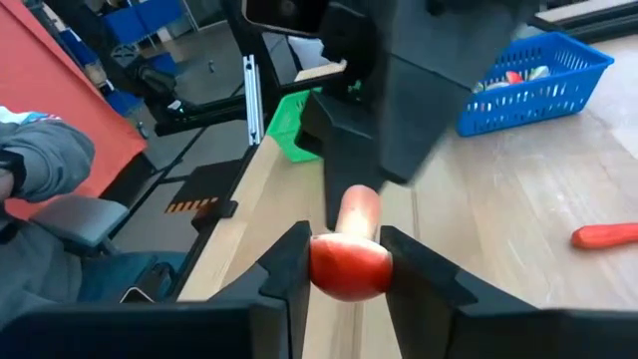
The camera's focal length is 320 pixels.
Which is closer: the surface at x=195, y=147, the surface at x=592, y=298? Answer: the surface at x=592, y=298
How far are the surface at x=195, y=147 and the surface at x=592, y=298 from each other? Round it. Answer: 2.79m
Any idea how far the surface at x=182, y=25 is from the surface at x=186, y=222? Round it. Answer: 3.84m
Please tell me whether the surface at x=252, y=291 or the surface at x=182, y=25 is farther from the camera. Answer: the surface at x=182, y=25
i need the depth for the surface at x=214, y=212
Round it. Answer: 0.40m
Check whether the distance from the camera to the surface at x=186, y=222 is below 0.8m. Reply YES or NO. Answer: NO
